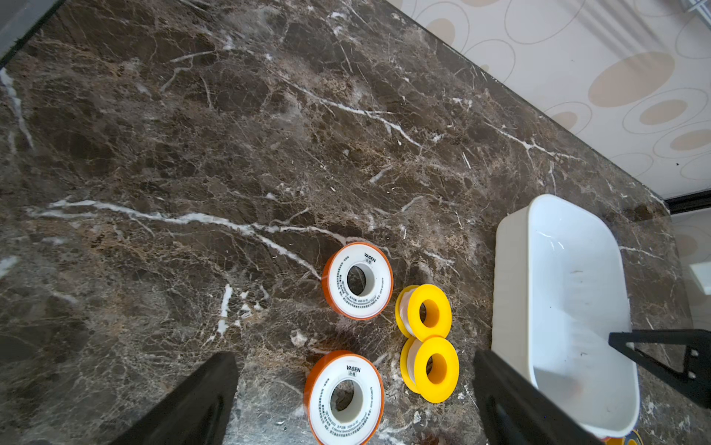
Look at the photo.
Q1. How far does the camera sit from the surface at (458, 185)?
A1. 364mm

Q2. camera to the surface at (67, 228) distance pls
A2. 195mm

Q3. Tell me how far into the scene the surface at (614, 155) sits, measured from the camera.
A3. 586mm

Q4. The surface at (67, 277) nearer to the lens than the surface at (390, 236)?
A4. yes

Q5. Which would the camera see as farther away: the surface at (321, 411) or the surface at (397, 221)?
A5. the surface at (397, 221)

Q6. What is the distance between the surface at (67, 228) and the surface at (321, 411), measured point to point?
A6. 247mm

